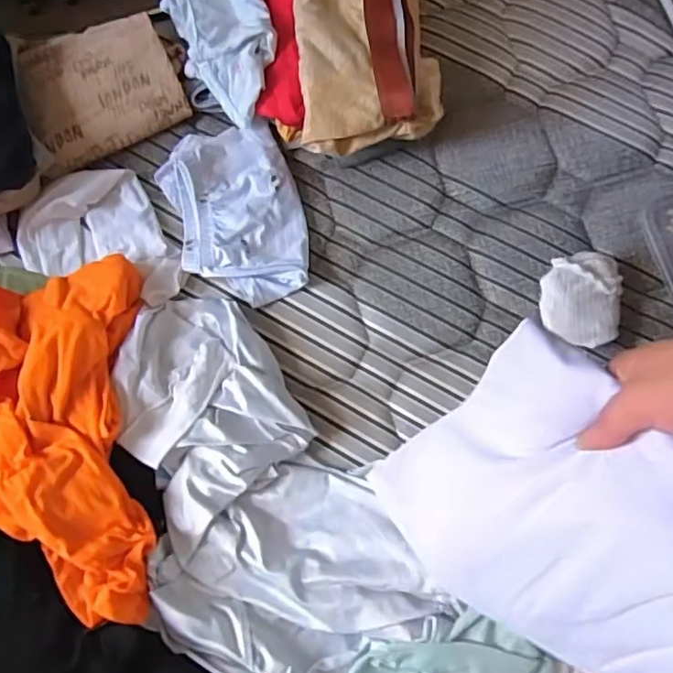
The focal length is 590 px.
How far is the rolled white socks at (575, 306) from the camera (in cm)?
55.8
